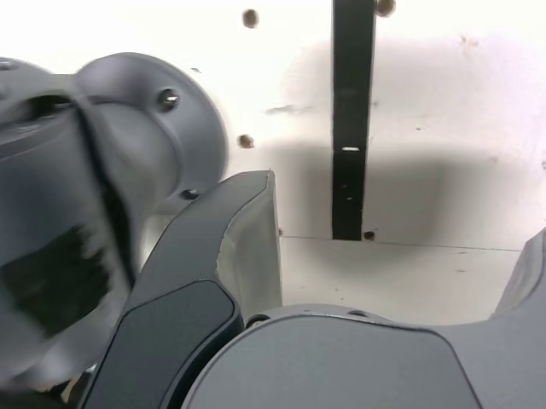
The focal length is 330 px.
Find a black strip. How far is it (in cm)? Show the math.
Position in the image: (351, 119)
Opposite edges: (332, 120), (368, 120)
Size in pixels = 368 - 332 = 36 px
Actual size: about 2.0 cm
Distance = focal length * actual size / size in pixels = 330 * 2.0 / 36 = 18.3 cm
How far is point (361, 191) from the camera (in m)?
0.208
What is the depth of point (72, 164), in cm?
11.6
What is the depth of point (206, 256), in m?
0.079
